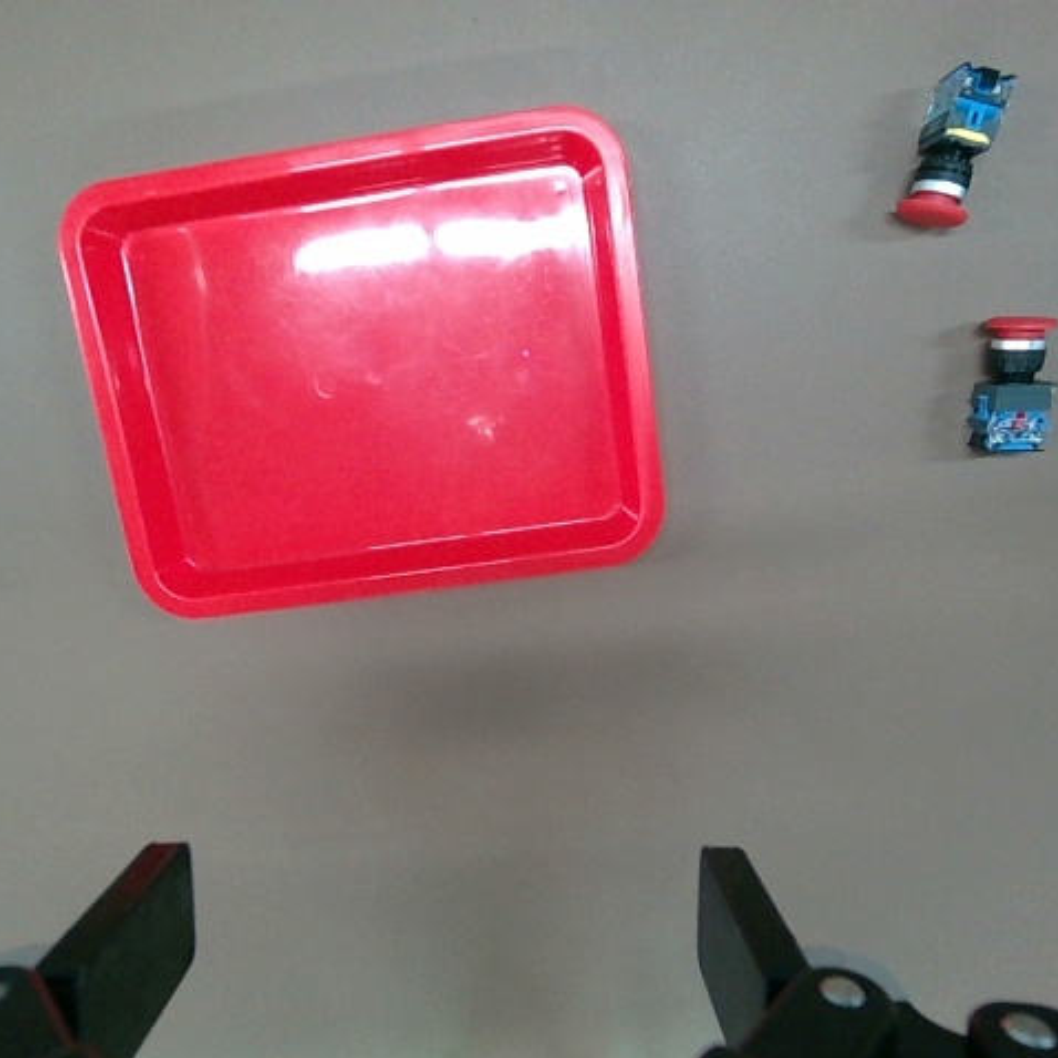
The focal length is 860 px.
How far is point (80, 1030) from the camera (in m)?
0.11
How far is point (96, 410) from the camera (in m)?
0.52
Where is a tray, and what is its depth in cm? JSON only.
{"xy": [366, 353], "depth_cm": 52.6}
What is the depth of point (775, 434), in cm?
52.8
